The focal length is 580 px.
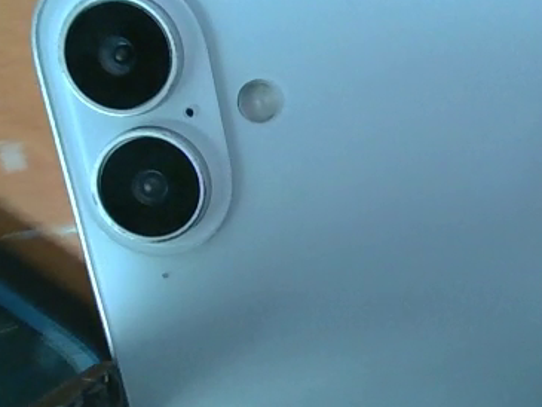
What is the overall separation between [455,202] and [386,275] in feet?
0.046

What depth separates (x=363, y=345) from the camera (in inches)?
3.27

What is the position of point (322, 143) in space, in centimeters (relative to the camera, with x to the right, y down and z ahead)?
(0.7, -0.8, 7.8)

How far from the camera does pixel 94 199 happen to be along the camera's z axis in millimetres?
83

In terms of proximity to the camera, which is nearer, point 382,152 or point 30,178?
point 382,152

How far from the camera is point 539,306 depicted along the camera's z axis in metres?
0.078

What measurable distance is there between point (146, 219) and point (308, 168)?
0.91 inches

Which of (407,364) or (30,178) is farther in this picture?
(30,178)

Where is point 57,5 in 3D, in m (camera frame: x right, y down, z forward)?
(-0.028, -0.026, 0.080)

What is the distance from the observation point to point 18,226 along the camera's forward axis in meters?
0.147

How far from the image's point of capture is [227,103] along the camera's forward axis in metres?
0.079

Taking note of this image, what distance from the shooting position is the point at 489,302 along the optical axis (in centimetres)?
7.9

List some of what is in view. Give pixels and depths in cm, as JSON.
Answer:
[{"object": "pale green phone", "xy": [336, 257], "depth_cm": 8.1}]

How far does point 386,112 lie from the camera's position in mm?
76

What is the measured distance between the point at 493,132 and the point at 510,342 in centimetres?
3.0

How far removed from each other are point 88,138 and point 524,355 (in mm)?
68

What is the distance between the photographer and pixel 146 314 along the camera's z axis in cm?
8.7

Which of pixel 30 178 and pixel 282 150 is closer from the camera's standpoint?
pixel 282 150
